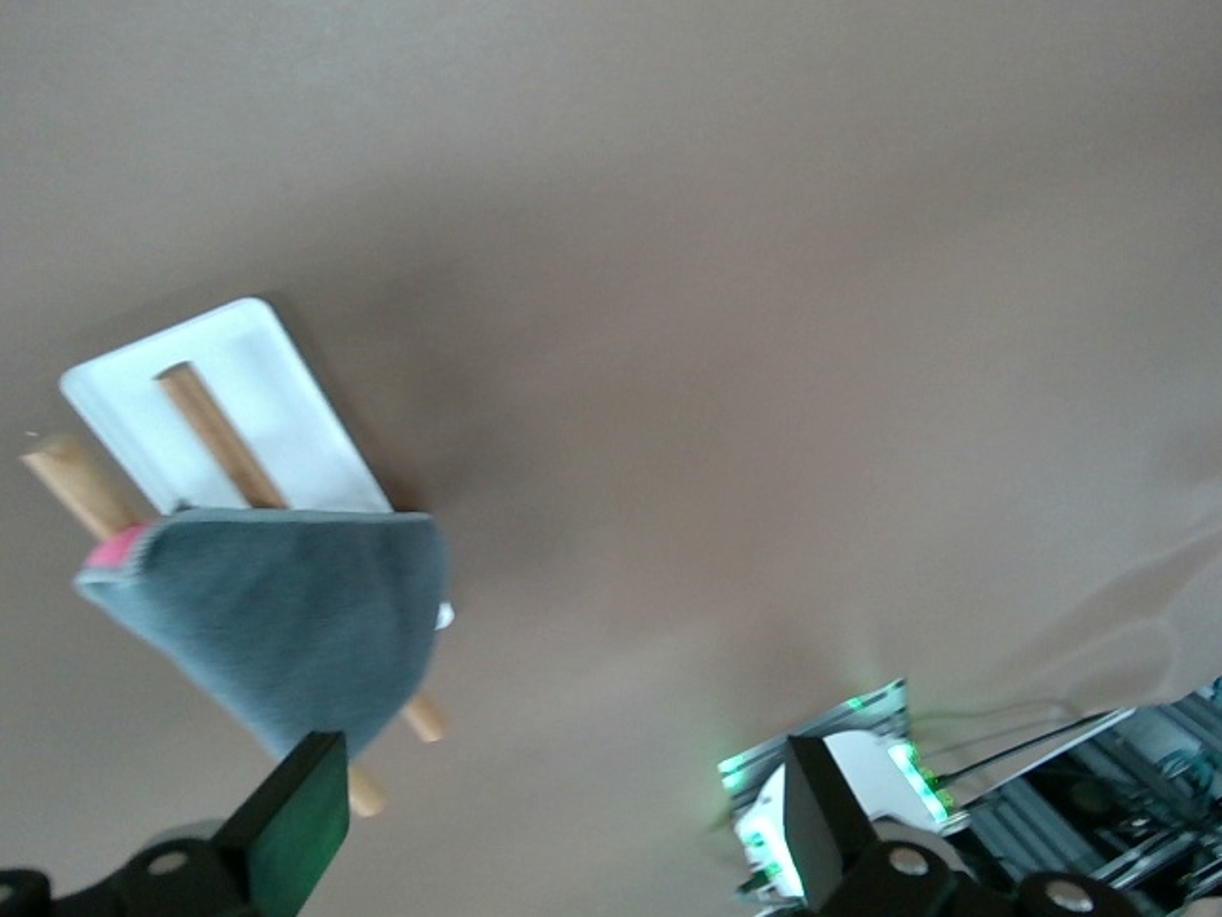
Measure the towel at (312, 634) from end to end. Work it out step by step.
Physical size ≈ 14.8 cm
Endpoints: (129, 629), (434, 638)
Size in the image = √((434 − 129)² + (638 − 629)²) = 305 px
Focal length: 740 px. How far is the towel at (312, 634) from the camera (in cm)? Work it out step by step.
Distance from the camera = focal length × physical size / size in the image = 740 × 14.8 / 305 = 35.9 cm
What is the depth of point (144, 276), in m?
0.360
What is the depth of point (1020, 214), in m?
0.513
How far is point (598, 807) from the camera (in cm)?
63.9
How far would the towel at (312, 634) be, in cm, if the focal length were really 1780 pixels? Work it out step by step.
Distance from the camera = focal length × physical size / size in the image = 1780 × 14.8 / 305 = 86.4 cm
